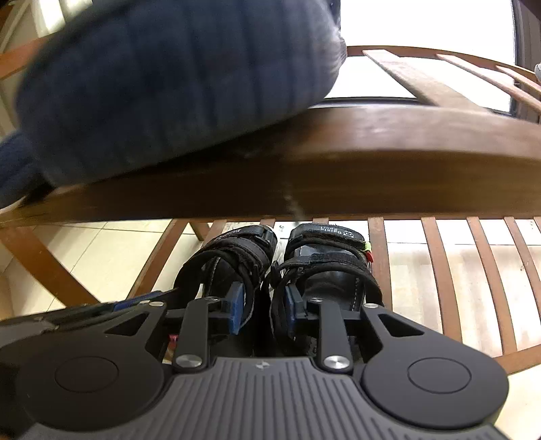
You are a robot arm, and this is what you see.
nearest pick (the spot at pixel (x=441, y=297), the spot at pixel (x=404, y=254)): the spot at pixel (x=441, y=297)
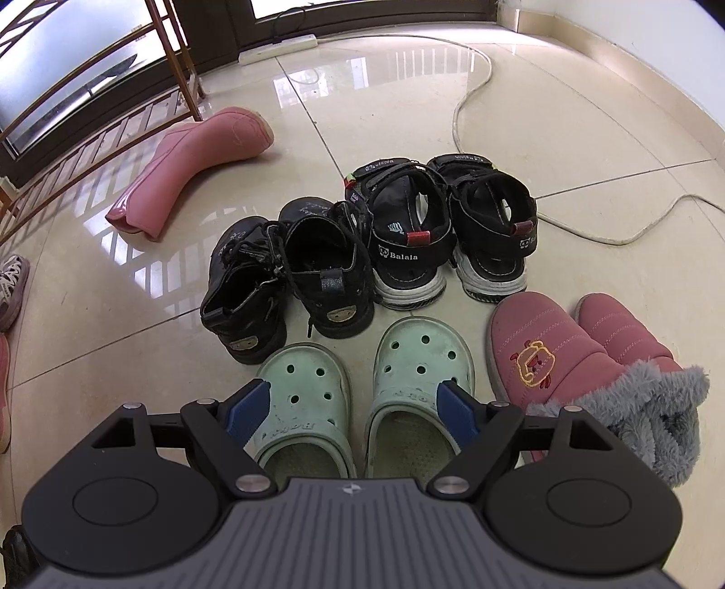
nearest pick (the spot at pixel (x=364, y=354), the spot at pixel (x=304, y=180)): the spot at pixel (x=364, y=354)
